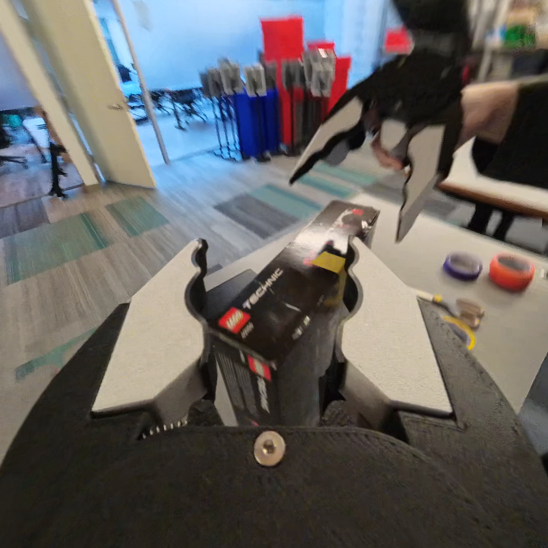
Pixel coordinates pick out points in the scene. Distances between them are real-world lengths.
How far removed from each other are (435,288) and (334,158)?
0.62 meters

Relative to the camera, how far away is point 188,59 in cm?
356.9

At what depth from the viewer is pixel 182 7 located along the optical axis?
3238 mm

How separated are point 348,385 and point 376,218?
30.2 centimetres

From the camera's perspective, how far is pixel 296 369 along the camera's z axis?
227mm

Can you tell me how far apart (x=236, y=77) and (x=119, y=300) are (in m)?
3.15

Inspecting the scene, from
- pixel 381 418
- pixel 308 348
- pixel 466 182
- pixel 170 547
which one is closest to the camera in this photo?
pixel 170 547

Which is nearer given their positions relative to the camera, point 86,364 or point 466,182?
point 86,364

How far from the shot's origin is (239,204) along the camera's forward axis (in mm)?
2852

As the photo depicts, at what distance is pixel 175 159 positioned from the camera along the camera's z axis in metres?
4.16

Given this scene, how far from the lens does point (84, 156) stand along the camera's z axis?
3.08 m

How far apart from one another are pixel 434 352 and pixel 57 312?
2.30 meters

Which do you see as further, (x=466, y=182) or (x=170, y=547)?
(x=466, y=182)

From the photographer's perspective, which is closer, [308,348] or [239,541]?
[239,541]

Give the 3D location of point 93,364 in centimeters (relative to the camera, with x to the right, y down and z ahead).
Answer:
(-4.8, 2.4, 7.2)

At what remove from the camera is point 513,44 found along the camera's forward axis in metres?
2.78

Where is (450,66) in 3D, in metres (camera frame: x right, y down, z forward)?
(0.151, -0.178, 0.219)

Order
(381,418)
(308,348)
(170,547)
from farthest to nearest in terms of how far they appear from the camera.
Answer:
(308,348) → (381,418) → (170,547)

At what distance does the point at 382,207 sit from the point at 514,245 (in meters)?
1.64

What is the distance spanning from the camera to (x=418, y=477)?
0.05 metres

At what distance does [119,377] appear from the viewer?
0.226 ft

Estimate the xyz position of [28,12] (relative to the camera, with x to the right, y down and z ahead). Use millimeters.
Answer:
(-2316, -2469, 2447)

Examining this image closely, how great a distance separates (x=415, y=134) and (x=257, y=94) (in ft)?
12.63
